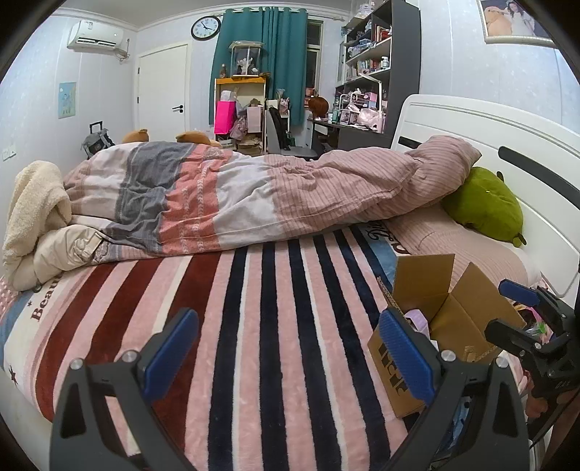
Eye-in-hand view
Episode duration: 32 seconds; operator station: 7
Of the point at <156, 328> and the point at <410, 341>, which has the smaller depth? Answer in a sentence.
Answer:
Weighing the point at <156, 328> against the point at <410, 341> for camera distance, the nearer is the point at <410, 341>.
Taking depth into account, what's the distance between the point at <156, 328> and the point at <396, 82>? A rough figure will do. Answer in a sentence.
Answer:
The distance separating the point at <156, 328> and the point at <396, 82> is roughly 1.78 metres.
How far does the point at <254, 326> lie from the point of view of this shot? A rough figure will do. Answer in a sentence.
Answer:
Along the camera's viewing axis, the point at <254, 326> is 0.37 metres out.
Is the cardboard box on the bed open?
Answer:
Yes, the flaps of the cardboard box are open.
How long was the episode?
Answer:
The episode lasted 32 seconds.
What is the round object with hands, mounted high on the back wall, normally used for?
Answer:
Telling the time
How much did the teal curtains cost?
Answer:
I can't tell from the photo what the curtains cost.
